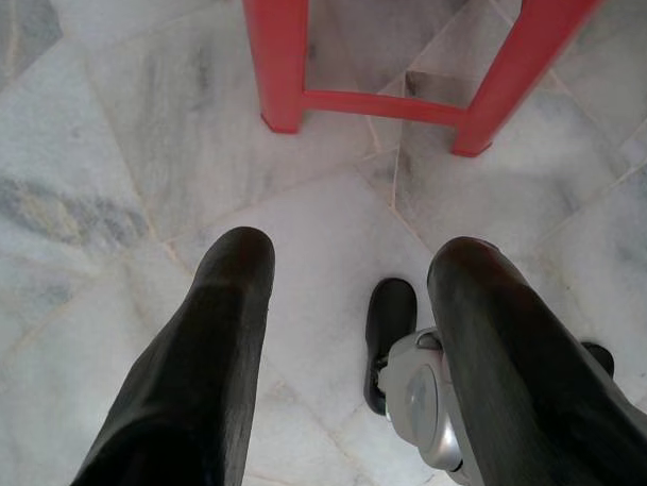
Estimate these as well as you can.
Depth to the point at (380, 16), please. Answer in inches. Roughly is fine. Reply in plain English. The depth of the point at (380, 16) is 25 inches.
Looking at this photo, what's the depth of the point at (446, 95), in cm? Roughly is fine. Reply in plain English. From the viewpoint of this photo, the point at (446, 95) is 64 centimetres away.
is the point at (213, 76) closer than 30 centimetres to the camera No.
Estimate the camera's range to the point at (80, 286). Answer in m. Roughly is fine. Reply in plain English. The estimated depth of the point at (80, 286) from the camera is 0.65 metres.
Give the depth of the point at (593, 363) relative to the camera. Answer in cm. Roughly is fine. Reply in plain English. The point at (593, 363) appears at a camera distance of 7 centimetres.
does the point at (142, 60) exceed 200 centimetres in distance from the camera No.
